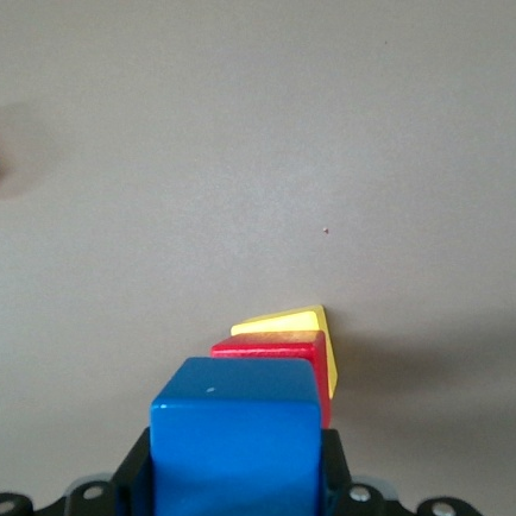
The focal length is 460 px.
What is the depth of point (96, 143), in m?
0.324
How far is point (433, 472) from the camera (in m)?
0.291
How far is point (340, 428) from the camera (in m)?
0.301
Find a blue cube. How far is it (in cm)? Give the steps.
Pixel: (236, 458)
Opposite edges: (151, 457), (321, 460)
Size in the image = √((321 - 151)² + (460 - 457)²) = 170 px
Real size ≈ 5.0 cm
Depth = focal length · real size / size in the image = 460 · 5.0 / 170 = 13.5 cm
